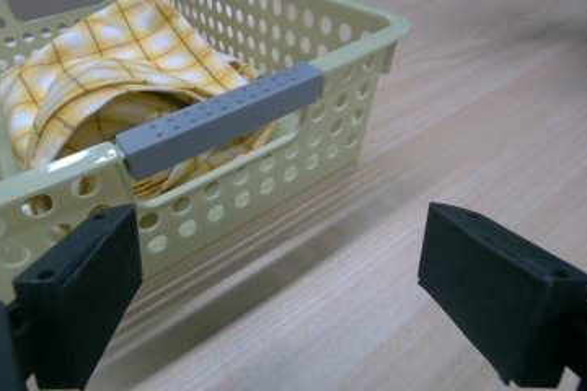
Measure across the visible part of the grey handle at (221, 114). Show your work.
Real span ≈ 1.5 cm
Edges: (215, 97), (231, 138)
Apparent span = √((231 − 215)² + (138 − 97)²) = 44 px
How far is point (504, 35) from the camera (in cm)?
34.3
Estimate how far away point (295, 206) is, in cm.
19.7
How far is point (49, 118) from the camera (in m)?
0.160
